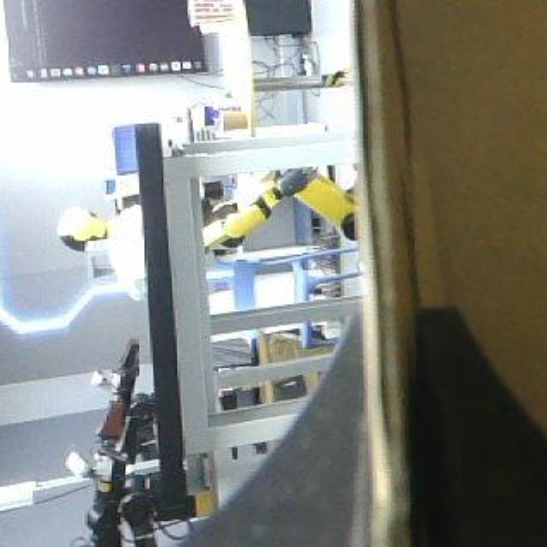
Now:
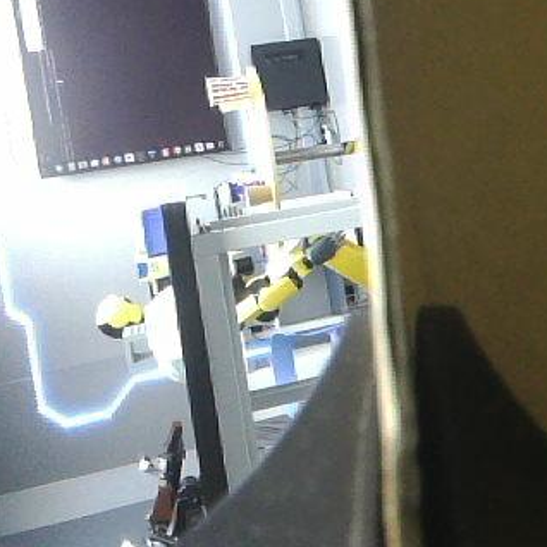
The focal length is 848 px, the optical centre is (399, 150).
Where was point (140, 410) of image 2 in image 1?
[97, 322]
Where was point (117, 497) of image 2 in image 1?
[67, 405]
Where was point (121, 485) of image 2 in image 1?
[71, 394]
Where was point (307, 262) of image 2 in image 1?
[276, 192]
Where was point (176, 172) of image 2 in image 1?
[150, 89]
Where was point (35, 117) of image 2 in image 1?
[8, 19]
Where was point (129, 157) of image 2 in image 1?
[103, 69]
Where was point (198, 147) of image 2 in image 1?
[175, 65]
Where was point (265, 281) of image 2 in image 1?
[233, 207]
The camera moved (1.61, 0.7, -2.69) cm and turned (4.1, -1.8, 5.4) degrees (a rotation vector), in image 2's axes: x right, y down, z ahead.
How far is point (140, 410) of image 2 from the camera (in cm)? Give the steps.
In image 1: (97, 322)
Lens distortion: small
Corrected for the turn = (97, 322) rotated by (-4.1, 1.8, -5.4) degrees = (142, 411)
Disparity in x = 142 - 140 = 2 px, too small to triangulate
Estimated depth ~ 559.1 cm
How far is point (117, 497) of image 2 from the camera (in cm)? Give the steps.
In image 1: (67, 405)
Lens distortion: small
Corrected for the turn = (67, 405) rotated by (-4.1, 1.8, -5.4) degrees = (118, 499)
Disparity in y = 499 - 497 = 2 px, too small to triangulate
Estimated depth ~ 536.4 cm
